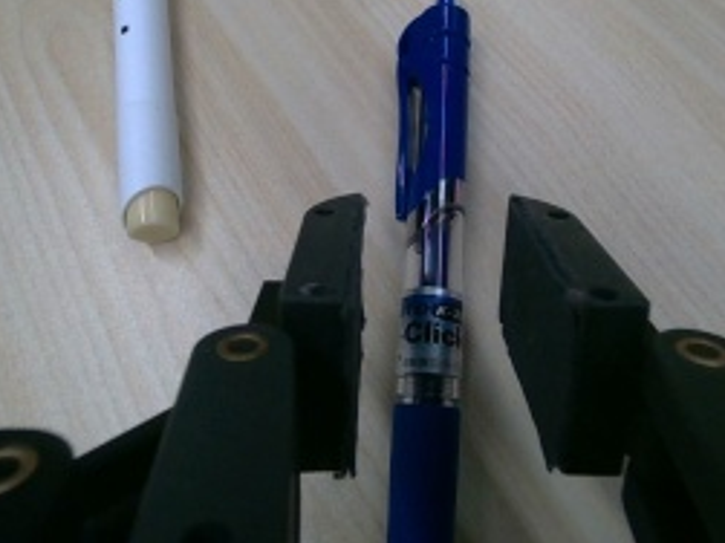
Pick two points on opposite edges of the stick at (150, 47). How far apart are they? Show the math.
Actual size ≈ 1.2 cm
Endpoints: (118, 49), (173, 47)
Size in pixels = √((173 - 118)² + (49 - 47)²) = 55 px
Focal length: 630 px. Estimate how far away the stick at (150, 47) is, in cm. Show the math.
Distance = focal length × actual size / size in pixels = 630 × 1.2 / 55 = 13.7 cm
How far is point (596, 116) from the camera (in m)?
0.139
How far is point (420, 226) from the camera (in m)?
0.123
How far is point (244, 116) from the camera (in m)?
0.145
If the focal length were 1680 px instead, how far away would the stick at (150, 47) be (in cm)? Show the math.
Distance = focal length × actual size / size in pixels = 1680 × 1.2 / 55 = 36.7 cm
